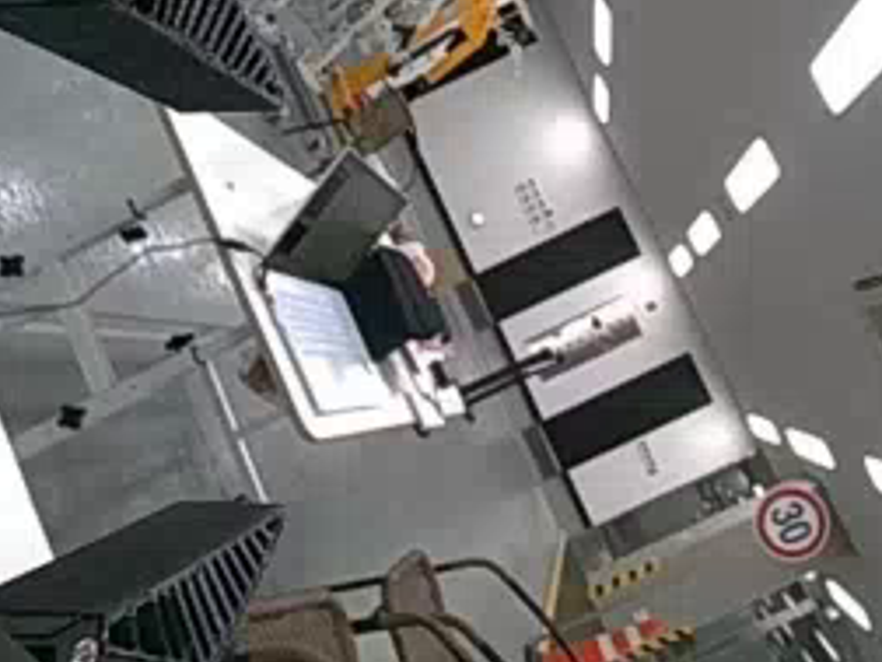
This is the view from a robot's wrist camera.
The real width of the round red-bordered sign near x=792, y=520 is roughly 0.47 metres.
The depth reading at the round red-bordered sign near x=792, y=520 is 4.70 metres.
